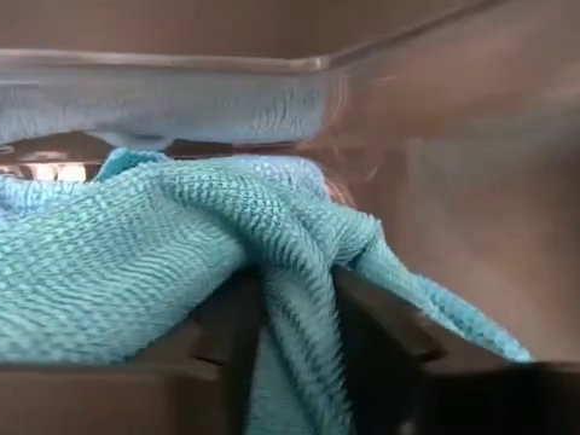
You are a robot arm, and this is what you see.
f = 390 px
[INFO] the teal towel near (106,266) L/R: left
